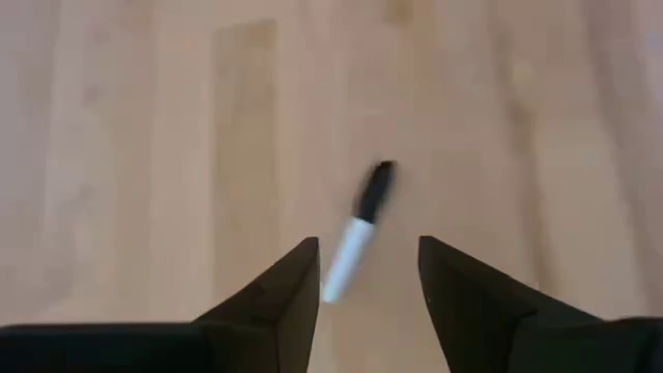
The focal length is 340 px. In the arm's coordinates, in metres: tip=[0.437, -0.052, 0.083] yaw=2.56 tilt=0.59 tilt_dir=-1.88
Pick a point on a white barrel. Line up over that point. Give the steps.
White barrel: pixel (357, 234)
Where the gripper would land: (379, 255)
Gap right in the picture ≈ -0.012 m
Gap up in the picture ≈ 0.011 m
Picture right, in the arm's axes = (cos(yaw), sin(yaw)) = (cos(2.56), sin(2.56)) = (-0.836, 0.549)
Picture up, in the arm's axes = (-sin(yaw), cos(yaw)) = (-0.549, -0.836)
Move = gap right · picture right + gap up · picture up = -0.012 · (-0.836, 0.549) + 0.011 · (-0.549, -0.836) = (0.004, -0.016) m
Goal = tip + move = (0.437, -0.052) + (0.004, -0.016) = (0.441, -0.068) m
Length of the move = √(0.004² + (-0.016)²) = 0.016 m
Already lined up (within 0.02 m)? 0.016 < 0.02, so yes
